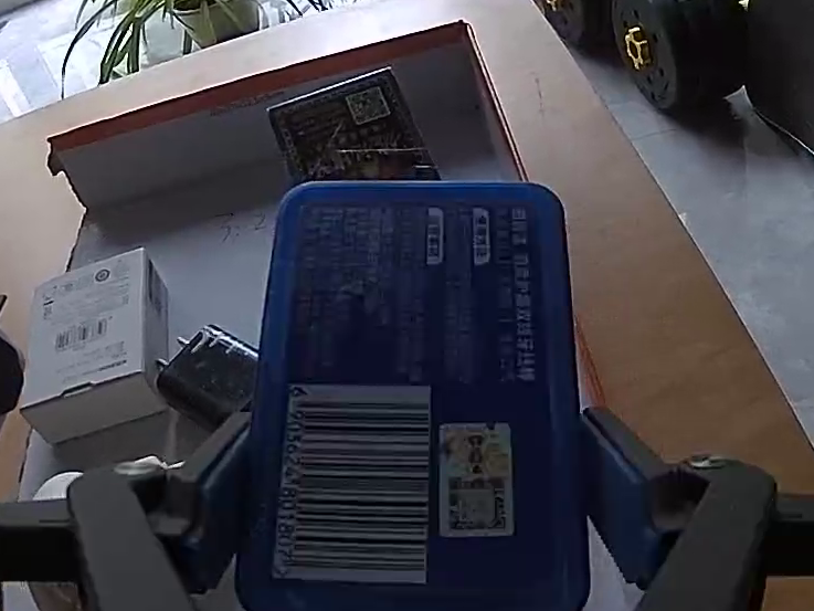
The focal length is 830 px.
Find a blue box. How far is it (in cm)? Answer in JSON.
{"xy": [413, 412], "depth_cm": 12.4}
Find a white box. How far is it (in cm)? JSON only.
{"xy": [101, 333], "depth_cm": 31.5}
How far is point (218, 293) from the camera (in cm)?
35.4
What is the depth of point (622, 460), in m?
0.109
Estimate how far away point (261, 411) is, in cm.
12.6
